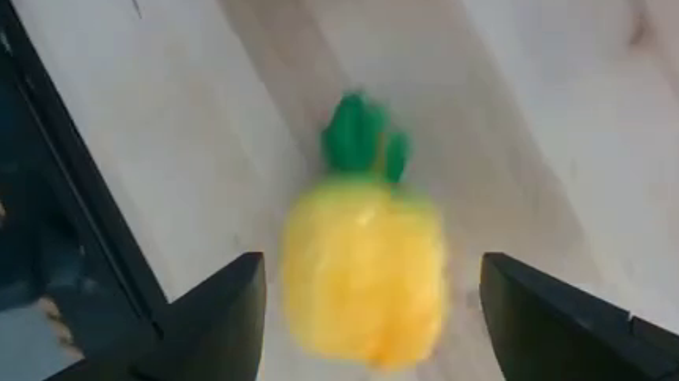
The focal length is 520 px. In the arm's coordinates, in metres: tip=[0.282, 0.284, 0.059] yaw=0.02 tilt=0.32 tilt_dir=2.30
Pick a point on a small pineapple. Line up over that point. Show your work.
Small pineapple: at (364, 271)
Spot straight below the gripper: (400, 244)
Error right in the picture: about -0.009 m
Error up in the picture: about -0.007 m
Picture right, in the arm's axes = (cos(yaw), sin(yaw)) = (cos(0.02), sin(0.02)) = (1.000, 0.020)
Picture up, in the arm's axes = (-sin(yaw), cos(yaw)) = (-0.020, 1.000)
Move = error right * picture right + error up * picture up = -0.009 * (1.000, 0.020) + (-0.007) * (-0.020, 1.000) = (-0.009, -0.007) m
Target = tip + move = (0.282, 0.284) + (-0.009, -0.007) = (0.273, 0.277) m
Length of the move = sqrt((-0.009)^2 + (-0.007)^2) = 0.011 m
Lined up already (within 0.02 m)? 0.011 < 0.02, so yes
